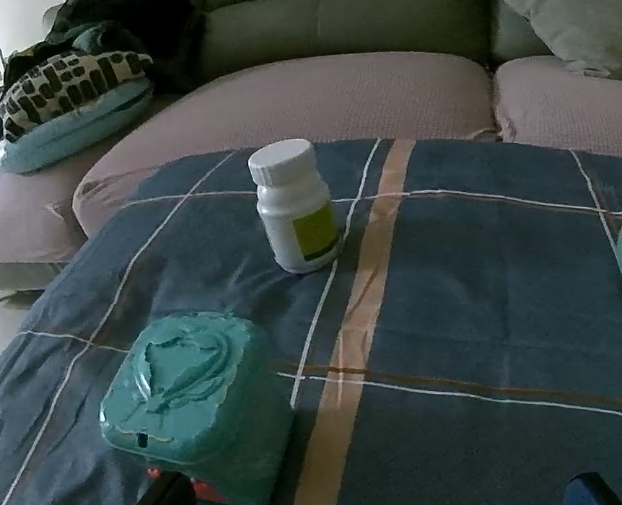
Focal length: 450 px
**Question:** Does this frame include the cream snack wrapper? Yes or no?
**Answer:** No.

**Question:** Check whether the camera can see a white pill bottle. Yes or no?
**Answer:** Yes.

**Question:** Where in the image can you see the teal wipes box?
**Answer:** (x=195, y=398)

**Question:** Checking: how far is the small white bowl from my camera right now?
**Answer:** I can't spot any small white bowl.

